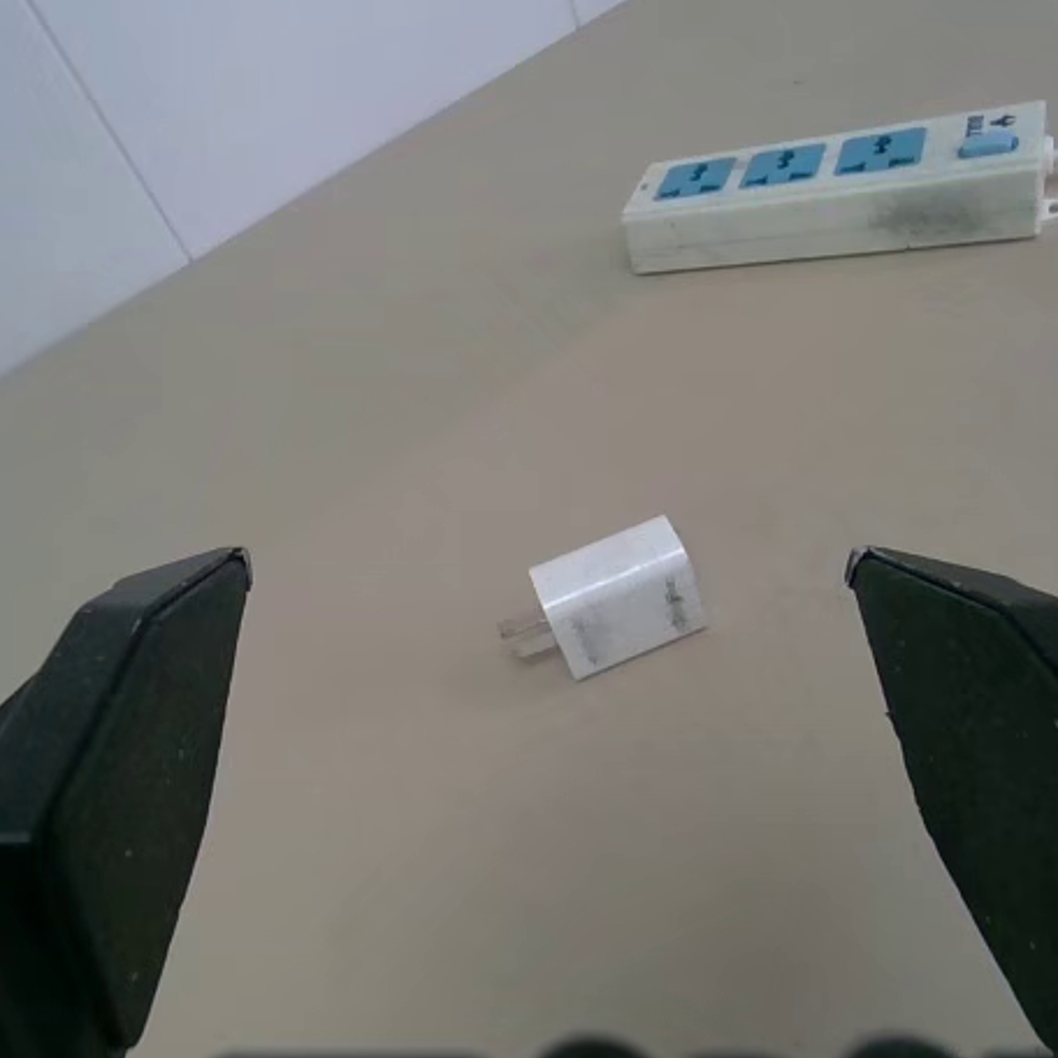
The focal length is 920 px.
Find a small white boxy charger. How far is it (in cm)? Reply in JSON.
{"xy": [622, 595], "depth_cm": 25.1}
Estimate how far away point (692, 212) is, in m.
0.39
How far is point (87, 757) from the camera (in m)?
0.06
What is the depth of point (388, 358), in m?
0.46
